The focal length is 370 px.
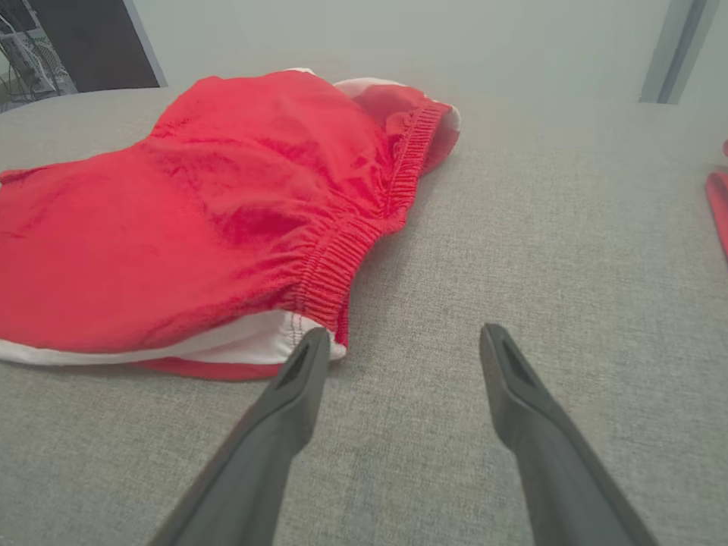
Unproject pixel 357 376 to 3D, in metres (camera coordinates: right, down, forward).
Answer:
(-0.002, 0.043, 0.154)

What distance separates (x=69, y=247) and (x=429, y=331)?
0.708ft

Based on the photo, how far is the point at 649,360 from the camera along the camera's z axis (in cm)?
14.1

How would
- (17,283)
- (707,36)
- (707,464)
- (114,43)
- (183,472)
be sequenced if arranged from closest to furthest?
(707,464), (183,472), (17,283), (707,36), (114,43)

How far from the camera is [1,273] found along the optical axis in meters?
0.22

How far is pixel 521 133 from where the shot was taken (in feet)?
0.91

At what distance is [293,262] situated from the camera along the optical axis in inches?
6.08

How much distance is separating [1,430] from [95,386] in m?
0.05

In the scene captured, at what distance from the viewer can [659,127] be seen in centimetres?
27.6

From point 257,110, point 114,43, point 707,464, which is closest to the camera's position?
point 707,464

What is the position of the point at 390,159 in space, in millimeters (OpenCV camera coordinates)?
(17, -70, 228)

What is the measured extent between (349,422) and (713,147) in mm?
319

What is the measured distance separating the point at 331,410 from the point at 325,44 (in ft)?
2.23

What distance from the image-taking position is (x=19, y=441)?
6.63 inches

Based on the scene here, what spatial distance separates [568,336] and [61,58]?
4.533 ft

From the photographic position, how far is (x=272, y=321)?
15.1 cm

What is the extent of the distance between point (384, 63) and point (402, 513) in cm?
68.3

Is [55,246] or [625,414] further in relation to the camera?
[55,246]

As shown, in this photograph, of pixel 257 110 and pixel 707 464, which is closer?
pixel 707 464

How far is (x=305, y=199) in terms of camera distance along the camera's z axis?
195 mm

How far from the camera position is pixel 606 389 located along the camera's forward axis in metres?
0.14

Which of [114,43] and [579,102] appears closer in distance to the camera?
[579,102]

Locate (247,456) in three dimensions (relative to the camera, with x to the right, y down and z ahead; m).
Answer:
(-0.021, 0.033, 0.069)
